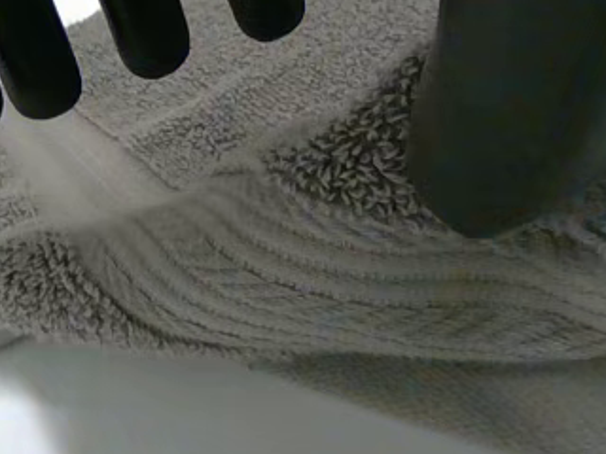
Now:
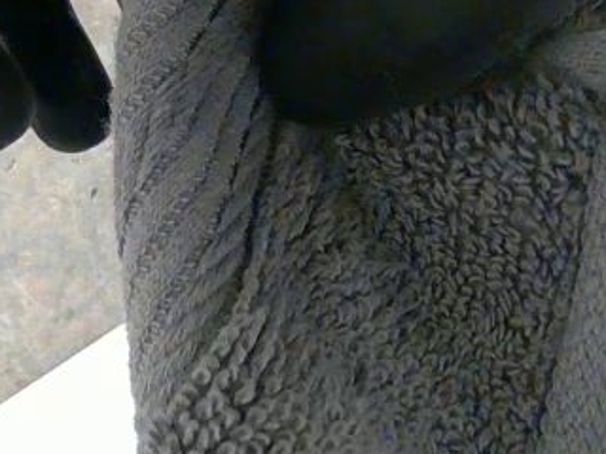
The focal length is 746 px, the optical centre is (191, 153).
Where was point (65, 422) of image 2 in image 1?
out of view
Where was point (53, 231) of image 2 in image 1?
out of view
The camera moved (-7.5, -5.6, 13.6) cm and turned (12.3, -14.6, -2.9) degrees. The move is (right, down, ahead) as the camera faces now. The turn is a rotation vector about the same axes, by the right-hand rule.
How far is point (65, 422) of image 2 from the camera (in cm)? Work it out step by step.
In image 1: out of view, so can't triangulate
Estimated depth ≈ 48.0 cm
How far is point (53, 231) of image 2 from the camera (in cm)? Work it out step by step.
In image 1: out of view, so can't triangulate
Estimated depth ≈ 56.8 cm
